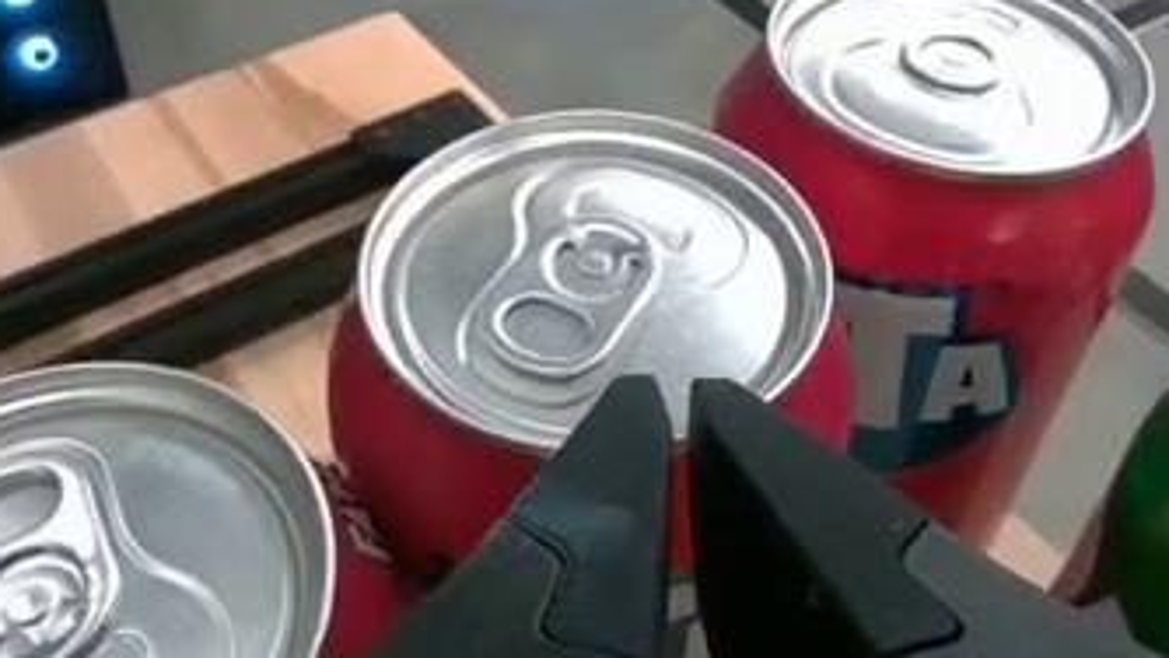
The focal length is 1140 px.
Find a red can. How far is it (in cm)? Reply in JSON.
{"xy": [939, 96], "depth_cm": 15.6}
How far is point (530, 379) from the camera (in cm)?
11.7
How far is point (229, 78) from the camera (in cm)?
60.4
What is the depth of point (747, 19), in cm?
212.3
